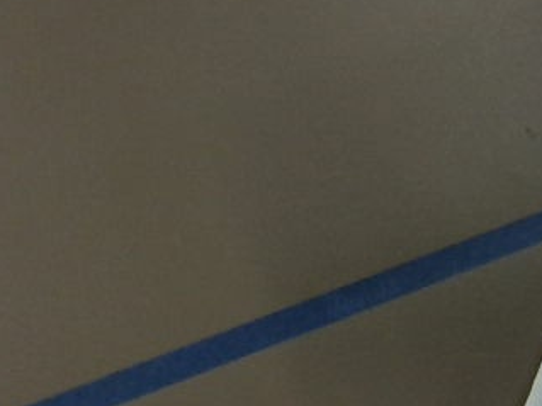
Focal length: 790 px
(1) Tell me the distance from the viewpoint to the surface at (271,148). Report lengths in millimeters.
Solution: 271mm
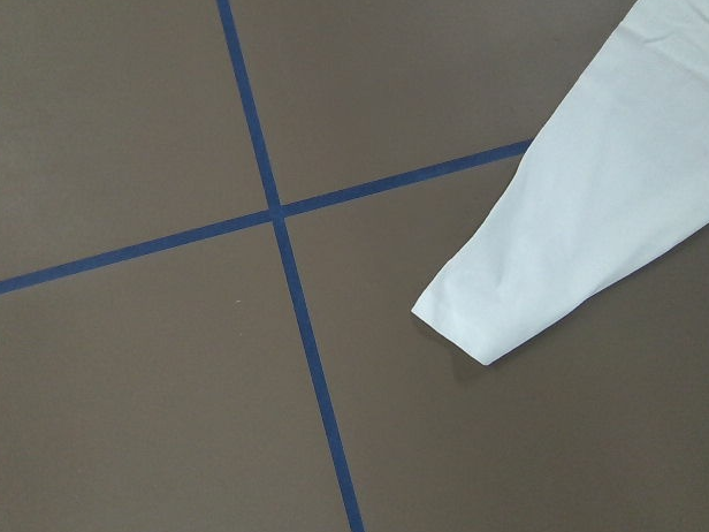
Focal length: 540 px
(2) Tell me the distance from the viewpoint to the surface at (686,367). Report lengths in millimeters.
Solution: 415mm
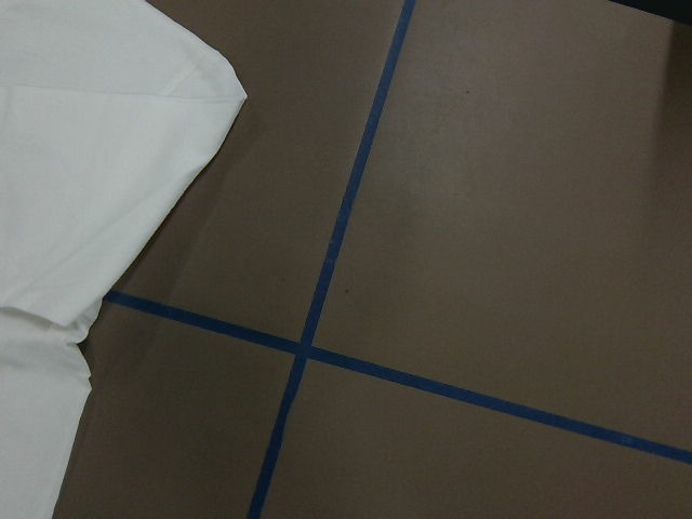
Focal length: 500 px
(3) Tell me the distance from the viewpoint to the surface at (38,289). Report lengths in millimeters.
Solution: 385mm
